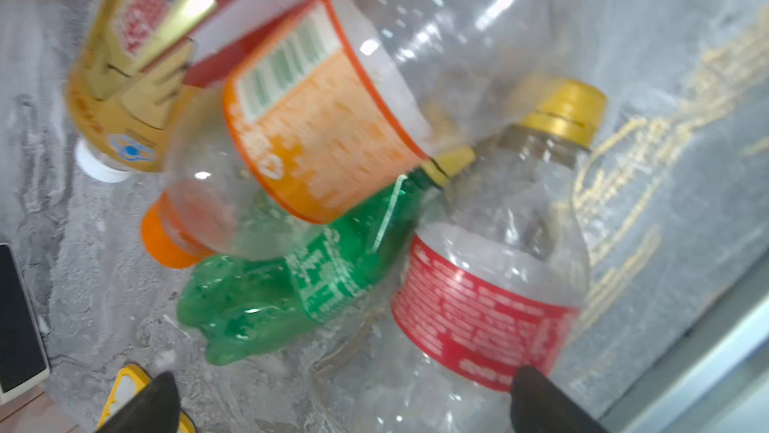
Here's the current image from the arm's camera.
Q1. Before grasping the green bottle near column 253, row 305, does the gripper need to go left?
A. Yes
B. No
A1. A

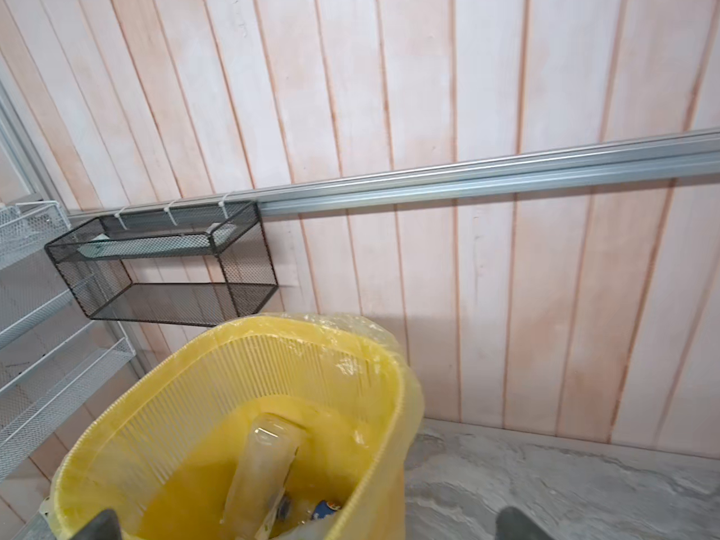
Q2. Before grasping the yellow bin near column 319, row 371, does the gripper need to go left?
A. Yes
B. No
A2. B

